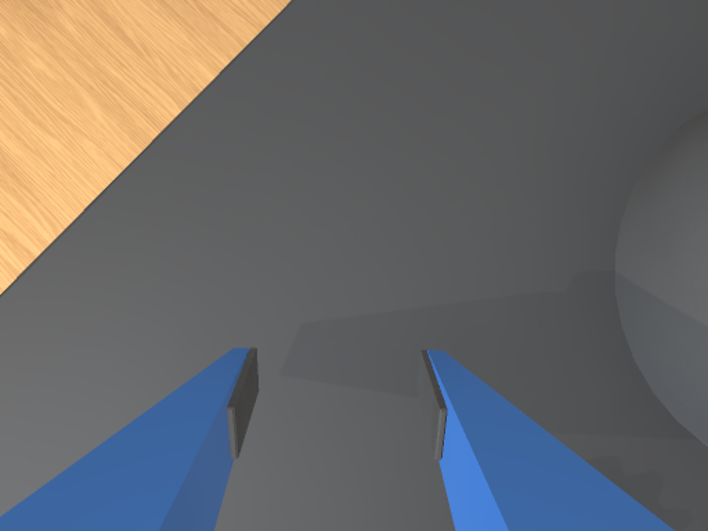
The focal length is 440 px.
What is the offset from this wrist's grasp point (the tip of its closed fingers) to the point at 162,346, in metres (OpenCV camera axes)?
(-0.051, -0.004, 0.010)

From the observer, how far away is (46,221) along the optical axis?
0.86 meters

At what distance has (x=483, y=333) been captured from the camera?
0.12m

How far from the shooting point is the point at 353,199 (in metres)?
0.12

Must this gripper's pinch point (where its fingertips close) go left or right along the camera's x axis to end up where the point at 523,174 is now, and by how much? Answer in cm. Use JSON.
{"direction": "right", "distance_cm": 5.2}

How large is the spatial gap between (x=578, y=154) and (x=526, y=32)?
0.125 ft

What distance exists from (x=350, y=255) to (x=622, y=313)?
0.08 meters

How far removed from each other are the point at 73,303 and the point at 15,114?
100.0 cm

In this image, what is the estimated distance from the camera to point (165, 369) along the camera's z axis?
124mm

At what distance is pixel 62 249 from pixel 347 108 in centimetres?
9.2

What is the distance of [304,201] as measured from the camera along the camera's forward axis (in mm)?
125

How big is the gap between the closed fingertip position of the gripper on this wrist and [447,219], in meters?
0.05

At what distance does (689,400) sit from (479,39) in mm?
109

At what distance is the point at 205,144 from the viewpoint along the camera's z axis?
12.7 cm

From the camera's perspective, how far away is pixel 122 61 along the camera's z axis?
0.87 meters

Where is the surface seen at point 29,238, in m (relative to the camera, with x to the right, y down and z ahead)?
(-0.636, -0.053, 0.858)

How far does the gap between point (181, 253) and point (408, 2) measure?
98mm

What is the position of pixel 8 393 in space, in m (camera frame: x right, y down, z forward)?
(-0.099, 0.037, 0.125)

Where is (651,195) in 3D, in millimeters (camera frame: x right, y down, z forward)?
(76, -18, 112)

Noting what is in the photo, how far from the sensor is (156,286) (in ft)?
0.41

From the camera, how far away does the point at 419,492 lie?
0.396ft
